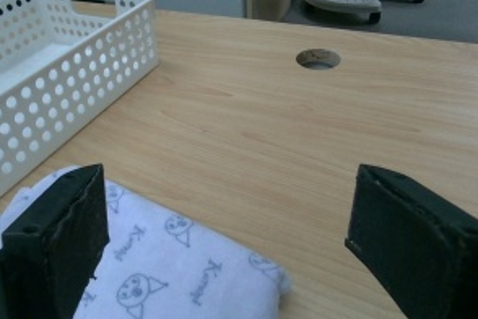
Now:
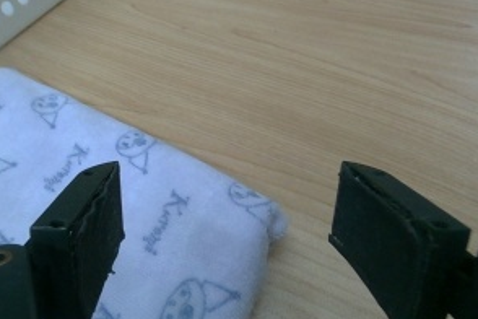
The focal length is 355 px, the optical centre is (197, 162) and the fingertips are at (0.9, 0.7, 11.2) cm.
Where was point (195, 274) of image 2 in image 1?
[230, 317]
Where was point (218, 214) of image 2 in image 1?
[243, 275]
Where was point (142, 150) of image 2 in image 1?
[184, 229]
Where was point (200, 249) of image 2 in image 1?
[232, 300]
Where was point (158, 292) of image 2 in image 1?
out of view
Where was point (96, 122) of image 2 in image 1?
[149, 209]
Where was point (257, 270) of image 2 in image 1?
[272, 314]
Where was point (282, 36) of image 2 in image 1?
[280, 138]
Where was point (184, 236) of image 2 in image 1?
[219, 291]
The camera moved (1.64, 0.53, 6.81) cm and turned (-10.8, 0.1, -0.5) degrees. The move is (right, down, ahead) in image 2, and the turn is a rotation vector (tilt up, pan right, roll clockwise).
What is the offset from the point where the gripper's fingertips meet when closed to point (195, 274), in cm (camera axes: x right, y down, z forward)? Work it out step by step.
Same point in image 1: (230, 317)
Lens distortion: small
With the camera's turn undone = (230, 317) rotated by (10.8, -0.1, 0.5) degrees = (226, 243)
Disparity in x = 226 - 195 = 31 px
Pixels from centre = 226 - 197 = 29 px
Depth = (focal length * move right - pixels from centre * move ahead) / disparity = (355 * 1.64 - 29 * 6.81) / 31 = (582.2 - 197.49) / 31 = 384.71 / 31 = 12.4 cm
Right of the camera = (x - centre x) * depth / focal length = (195 - 197) * 12.4 / 355 = -0.1 cm
Down from the camera = (y - centre y) * depth / focal length = (274 - 162) * 12.4 / 355 = 3.9 cm
Offset = (right, down, depth) - fingertips = (-0.1, 3.9, 12.4) - (0.9, 0.7, 11.2) = (-1.0, 3.2, 1.2) cm
Between the fingers? no
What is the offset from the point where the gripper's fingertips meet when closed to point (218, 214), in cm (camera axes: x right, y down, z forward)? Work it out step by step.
Same point in image 1: (243, 275)
Lens distortion: small
With the camera's turn undone = (243, 275) rotated by (10.8, -0.1, 0.5) degrees = (240, 205)
Disparity in x = 240 - 218 = 22 px
Pixels from centre = 240 - 197 = 43 px
Depth = (focal length * move right - pixels from centre * move ahead) / disparity = (355 * 1.64 - 43 * 6.81) / 22 = (582.2 - 292.83) / 22 = 289.37 / 22 = 13.2 cm
Right of the camera = (x - centre x) * depth / focal length = (218 - 197) * 13.2 / 355 = 0.8 cm
Down from the camera = (y - centre y) * depth / focal length = (214 - 162) * 13.2 / 355 = 1.9 cm
Offset = (right, down, depth) - fingertips = (0.8, 1.9, 13.2) - (0.9, 0.7, 11.2) = (-0.1, 1.2, 2.0) cm
Between the fingers? maybe
